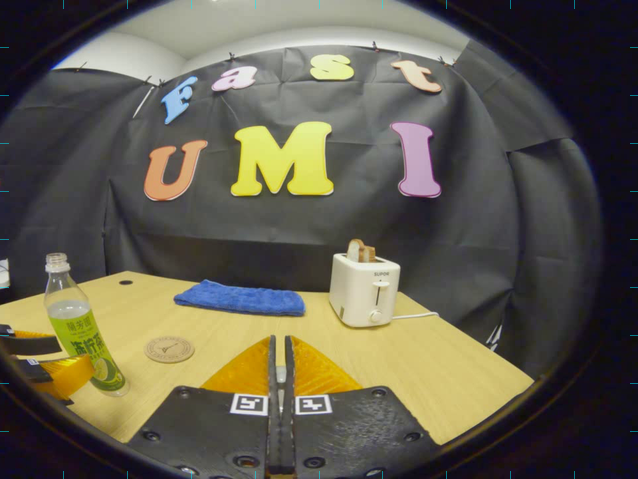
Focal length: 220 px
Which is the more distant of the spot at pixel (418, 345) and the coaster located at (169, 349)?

spot at pixel (418, 345)

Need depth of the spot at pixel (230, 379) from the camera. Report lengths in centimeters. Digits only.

7.3

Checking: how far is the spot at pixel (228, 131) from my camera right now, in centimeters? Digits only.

67.8

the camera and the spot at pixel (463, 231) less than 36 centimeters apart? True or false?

false

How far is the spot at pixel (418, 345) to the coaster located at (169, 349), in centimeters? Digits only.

47.9

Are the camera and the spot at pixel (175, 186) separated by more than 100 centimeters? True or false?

false

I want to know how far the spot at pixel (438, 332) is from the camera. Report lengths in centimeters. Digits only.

39.3

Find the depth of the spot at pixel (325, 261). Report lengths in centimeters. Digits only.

67.5

